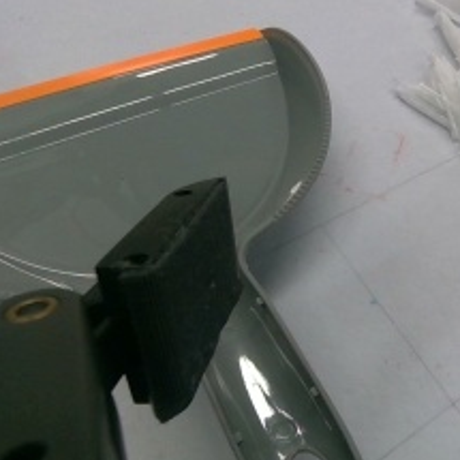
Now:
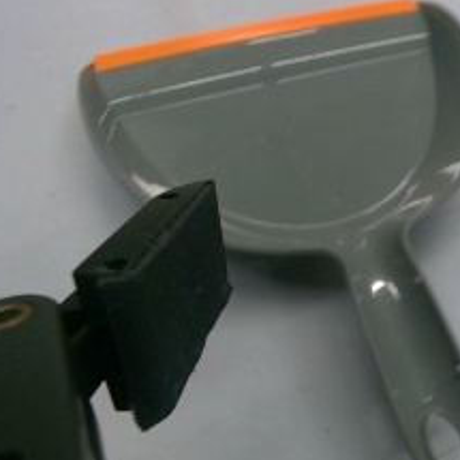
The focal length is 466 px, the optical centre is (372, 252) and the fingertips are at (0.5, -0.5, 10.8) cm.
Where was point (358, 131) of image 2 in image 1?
[205, 162]
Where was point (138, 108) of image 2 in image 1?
out of view
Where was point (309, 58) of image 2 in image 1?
[149, 98]
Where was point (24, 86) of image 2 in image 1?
out of view
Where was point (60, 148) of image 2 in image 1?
out of view
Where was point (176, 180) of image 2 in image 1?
out of view
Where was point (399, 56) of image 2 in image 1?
[246, 84]
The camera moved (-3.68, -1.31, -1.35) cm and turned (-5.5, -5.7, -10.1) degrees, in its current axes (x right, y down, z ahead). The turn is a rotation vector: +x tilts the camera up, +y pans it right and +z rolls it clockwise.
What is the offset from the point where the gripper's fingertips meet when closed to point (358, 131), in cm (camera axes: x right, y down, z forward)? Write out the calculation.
Match in image 1: (205, 162)
Lens distortion: small
With the camera's turn undone = (205, 162) rotated by (5.5, 5.7, 10.1) degrees = (274, 94)
Shift in x = 274 - 358 = -84 px
Pixels from centre = 274 - 372 = -98 px
Depth = (focal length * move right - pixels from centre * move ahead) / shift = (466 * (-3.68) - (-98) * (-1.35)) / (-84) = (-1714.88 - 132.3) / (-84) = -1847.18 / (-84) = 22.0 cm
Right of the camera = (x - centre x) * depth / focal length = (358 - 372) * 22.0 / 466 = -0.7 cm
Down from the camera = (y - centre y) * depth / focal length = (131 - 252) * 22.0 / 466 = -5.7 cm
From the fingertips = (right, down, depth) - fingertips = (-0.7, -5.7, 22.0) - (0.5, -0.5, 10.8) = (-1.2, -5.2, 11.2) cm
If I closed now, would that point be between the fingertips? no
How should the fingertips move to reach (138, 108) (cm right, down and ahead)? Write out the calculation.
Match in image 1: out of view, so can't triangulate
Depth: about 21.5 cm
Right of the camera = (x - centre x) * depth / focal length = (138 - 372) * 21.5 / 466 = -10.8 cm
Down from the camera = (y - centre y) * depth / focal length = (108 - 252) * 21.5 / 466 = -6.6 cm
From the fingertips = (right, down, depth) - fingertips = (-10.8, -6.6, 21.5) - (0.5, -0.5, 10.8) = (-11.3, -6.1, 10.7) cm
If I closed now, would that point be between the fingertips? no
